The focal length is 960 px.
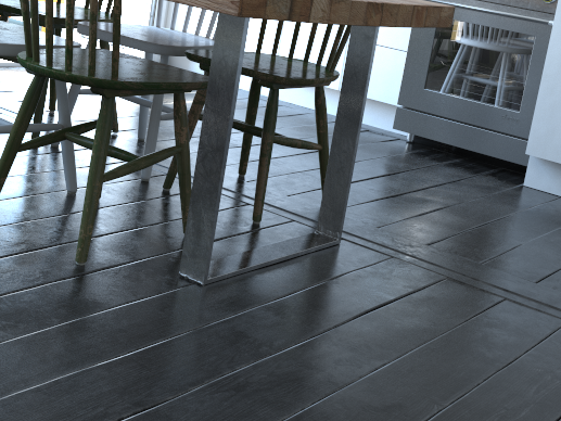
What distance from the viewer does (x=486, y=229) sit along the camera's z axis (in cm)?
319

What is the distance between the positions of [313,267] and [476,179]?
1.59 m

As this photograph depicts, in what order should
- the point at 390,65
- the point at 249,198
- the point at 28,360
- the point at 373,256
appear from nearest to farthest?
the point at 28,360, the point at 373,256, the point at 249,198, the point at 390,65

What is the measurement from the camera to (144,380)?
179cm

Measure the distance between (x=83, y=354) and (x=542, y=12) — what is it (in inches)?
109

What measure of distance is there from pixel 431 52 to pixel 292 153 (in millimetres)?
894

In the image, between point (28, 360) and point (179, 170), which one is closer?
point (28, 360)

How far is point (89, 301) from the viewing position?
2.10m

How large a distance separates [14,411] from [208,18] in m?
3.78

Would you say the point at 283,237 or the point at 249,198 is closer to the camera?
the point at 283,237

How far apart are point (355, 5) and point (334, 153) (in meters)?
0.55

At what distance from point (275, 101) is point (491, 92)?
161 cm

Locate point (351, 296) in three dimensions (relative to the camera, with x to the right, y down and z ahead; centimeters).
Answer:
(17, 21, 238)

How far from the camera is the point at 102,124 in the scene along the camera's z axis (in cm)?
227

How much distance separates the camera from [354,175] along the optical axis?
3.64 metres

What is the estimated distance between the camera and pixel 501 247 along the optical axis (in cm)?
301

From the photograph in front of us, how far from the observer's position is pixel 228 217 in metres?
2.85

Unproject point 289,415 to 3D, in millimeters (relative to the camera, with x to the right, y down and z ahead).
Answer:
(16, 363, 1758)

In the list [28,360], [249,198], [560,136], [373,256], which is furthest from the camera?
[560,136]

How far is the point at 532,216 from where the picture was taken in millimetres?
3469

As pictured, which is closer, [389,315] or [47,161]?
[389,315]

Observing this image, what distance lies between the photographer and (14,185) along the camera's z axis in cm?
281

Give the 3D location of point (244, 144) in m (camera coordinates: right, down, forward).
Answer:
(-0.12, -0.23, 3.27)
